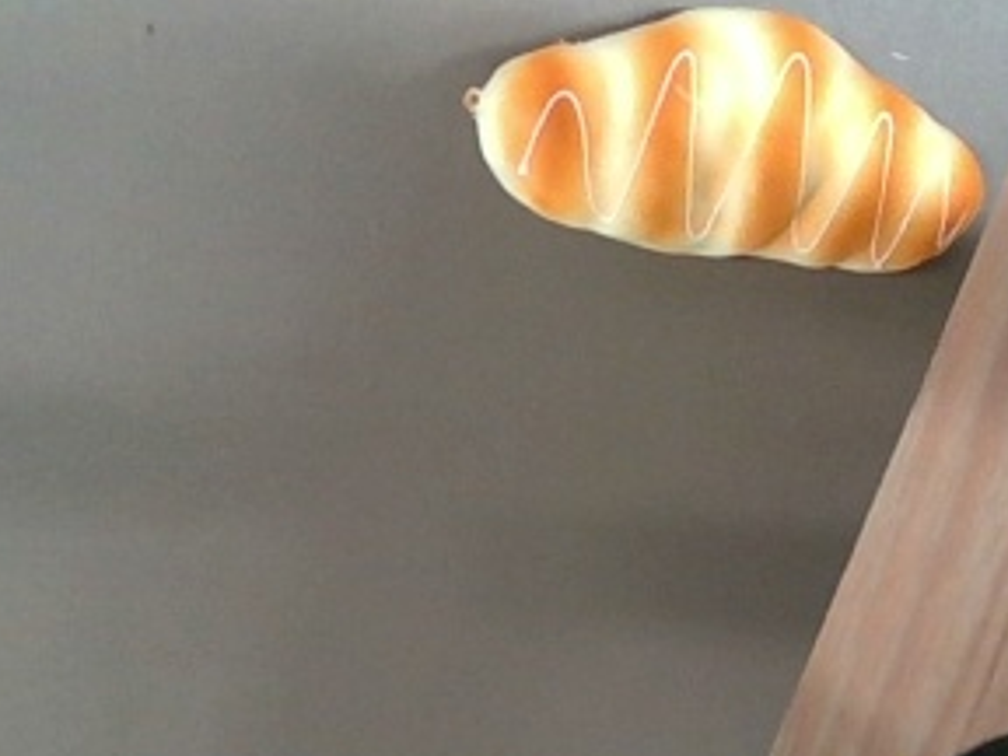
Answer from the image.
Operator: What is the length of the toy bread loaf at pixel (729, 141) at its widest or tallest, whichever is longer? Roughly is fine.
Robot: About 0.13 m.
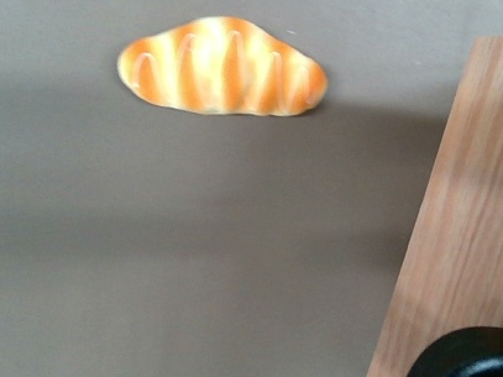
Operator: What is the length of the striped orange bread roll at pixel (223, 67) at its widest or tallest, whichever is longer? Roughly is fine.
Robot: About 0.13 m.
